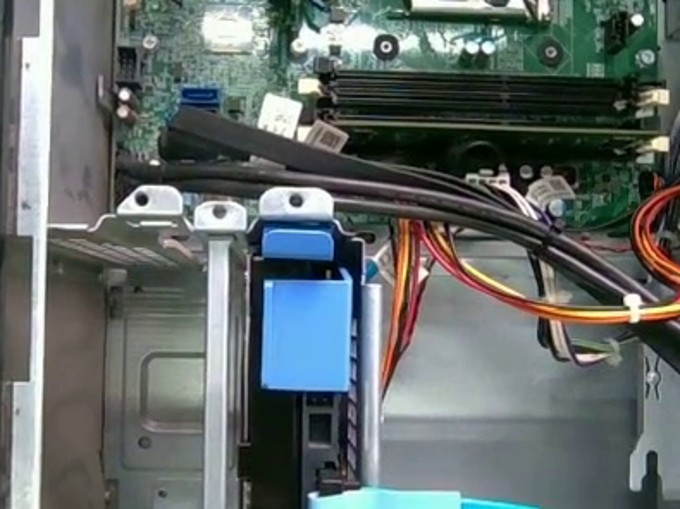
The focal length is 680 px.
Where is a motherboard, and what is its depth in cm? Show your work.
Position in the image: (458, 26)
Edge pixels: (117, 52), (658, 52)
Span in the image = 658 - 117 = 541 px
Real span ≈ 24.3 cm
Distance from the camera = focal length · real span / span in the image = 680 · 24.3 / 541 = 30.5 cm
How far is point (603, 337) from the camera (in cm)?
30.8
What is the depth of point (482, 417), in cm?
31.8
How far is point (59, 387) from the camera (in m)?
0.239
